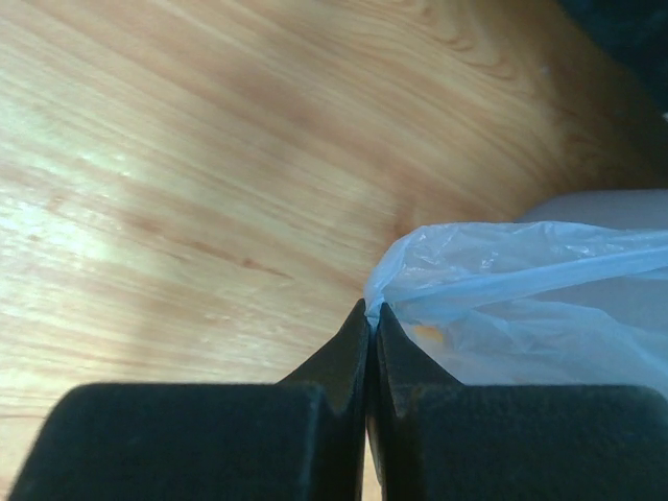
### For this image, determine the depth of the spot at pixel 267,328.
18.5 cm, roughly.

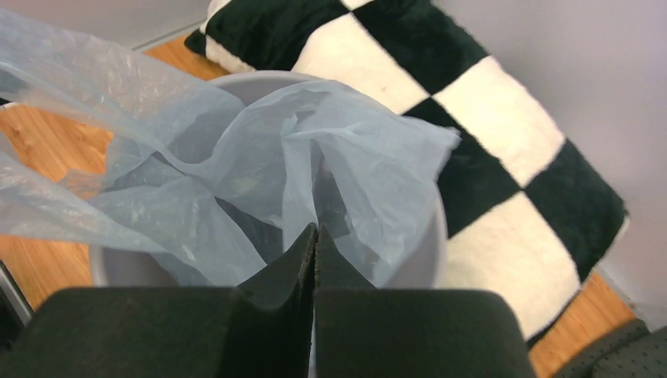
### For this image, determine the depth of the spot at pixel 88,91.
16.7 cm, roughly.

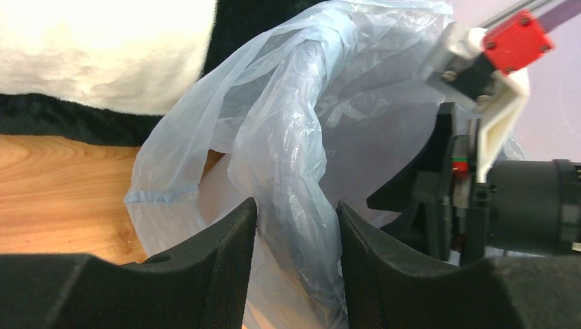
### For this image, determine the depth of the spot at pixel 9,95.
20.9 cm, roughly.

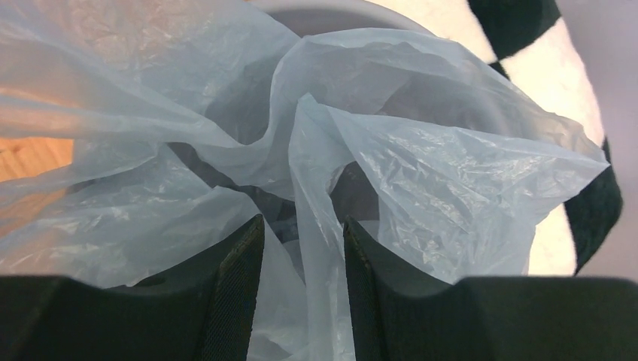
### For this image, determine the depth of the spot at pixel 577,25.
43.4 cm, roughly.

